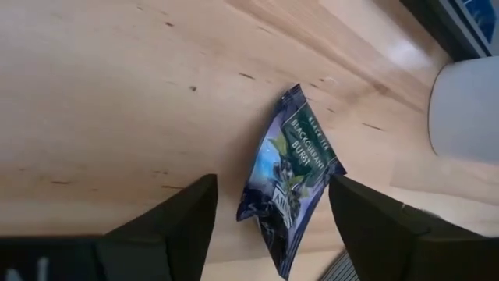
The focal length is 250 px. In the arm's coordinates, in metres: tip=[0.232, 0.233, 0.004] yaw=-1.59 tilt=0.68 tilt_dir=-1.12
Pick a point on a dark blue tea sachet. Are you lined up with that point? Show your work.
Dark blue tea sachet: at (292, 179)
Spot straight below the gripper: (274, 186)
Error right in the picture ~ 0.009 m
Error up in the picture ~ 0.003 m
Picture right, in the arm's axes = (cos(yaw), sin(yaw)) = (cos(-1.59), sin(-1.59)) = (-0.019, -1.000)
Picture up, in the arm's axes = (-sin(yaw), cos(yaw)) = (1.000, -0.019)
Move = error right * picture right + error up * picture up = 0.009 * (-0.019, -1.000) + 0.003 * (1.000, -0.019) = (0.003, -0.009) m
New position = tip + move = (0.232, 0.233) + (0.003, -0.009) = (0.235, 0.224) m
Length of the move = sqrt(0.003**2 + (-0.009)**2) = 0.009 m
Lined up (within 0.02 m)? 0.009 < 0.02, so yes
